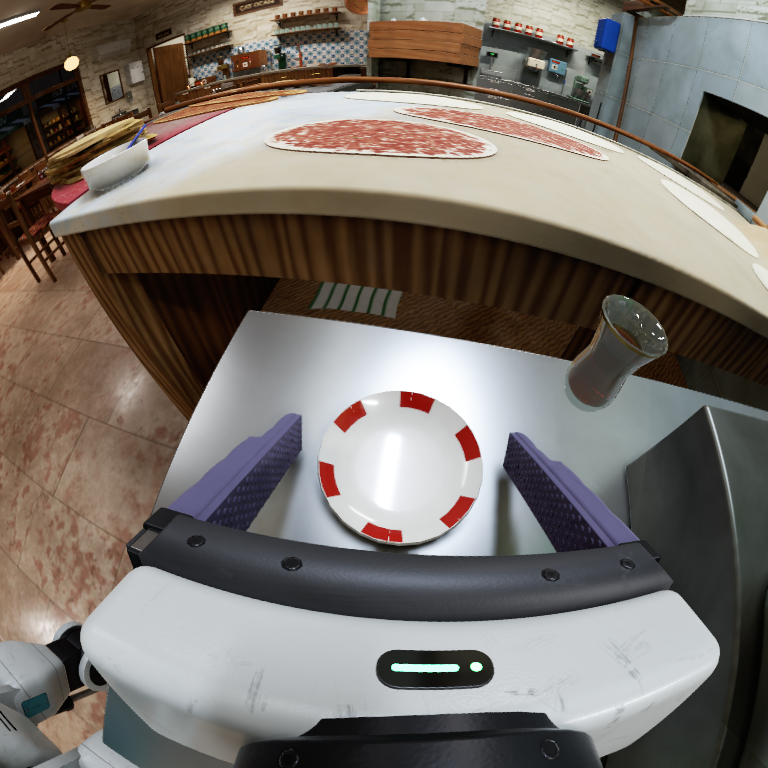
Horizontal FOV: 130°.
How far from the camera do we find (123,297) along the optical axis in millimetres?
504

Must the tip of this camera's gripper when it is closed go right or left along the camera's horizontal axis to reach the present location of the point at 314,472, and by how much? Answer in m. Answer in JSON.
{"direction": "left", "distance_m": 0.058}

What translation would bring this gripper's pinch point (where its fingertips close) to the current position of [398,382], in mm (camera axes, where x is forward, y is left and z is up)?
(49, 2, 37)

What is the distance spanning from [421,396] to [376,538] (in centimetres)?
10.0

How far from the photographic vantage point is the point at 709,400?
25.3 cm

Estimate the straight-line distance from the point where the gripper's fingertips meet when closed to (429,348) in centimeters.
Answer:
9.8

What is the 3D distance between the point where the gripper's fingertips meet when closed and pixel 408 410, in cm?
3.2

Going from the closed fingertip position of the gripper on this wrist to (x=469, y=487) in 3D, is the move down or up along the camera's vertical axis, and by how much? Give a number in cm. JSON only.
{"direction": "down", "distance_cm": 2.8}

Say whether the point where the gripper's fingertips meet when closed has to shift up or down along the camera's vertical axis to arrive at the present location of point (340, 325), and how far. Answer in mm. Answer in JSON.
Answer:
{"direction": "up", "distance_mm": 86}

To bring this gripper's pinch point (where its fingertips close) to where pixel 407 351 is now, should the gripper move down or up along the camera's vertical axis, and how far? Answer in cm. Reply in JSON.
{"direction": "up", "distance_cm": 6.2}

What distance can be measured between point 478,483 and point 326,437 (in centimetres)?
9.9

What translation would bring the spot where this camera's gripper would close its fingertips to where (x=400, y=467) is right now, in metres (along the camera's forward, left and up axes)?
(0.007, 0.003, -0.017)

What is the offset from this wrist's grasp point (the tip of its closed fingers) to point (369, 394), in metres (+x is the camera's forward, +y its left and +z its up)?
(0.042, 0.024, 0.028)

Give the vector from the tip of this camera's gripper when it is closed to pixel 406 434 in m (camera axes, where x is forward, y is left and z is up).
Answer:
(0.021, -0.002, 0.002)

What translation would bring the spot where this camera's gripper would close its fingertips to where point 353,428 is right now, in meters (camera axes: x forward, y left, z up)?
(0.018, 0.033, 0.007)

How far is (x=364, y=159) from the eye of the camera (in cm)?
33.6

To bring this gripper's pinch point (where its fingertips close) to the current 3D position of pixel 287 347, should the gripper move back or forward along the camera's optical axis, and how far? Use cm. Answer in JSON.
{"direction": "forward", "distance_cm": 6.6}

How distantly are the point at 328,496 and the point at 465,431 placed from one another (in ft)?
0.318

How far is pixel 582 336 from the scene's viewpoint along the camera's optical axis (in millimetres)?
447

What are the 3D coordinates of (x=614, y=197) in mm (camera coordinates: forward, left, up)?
(350, -326, 264)
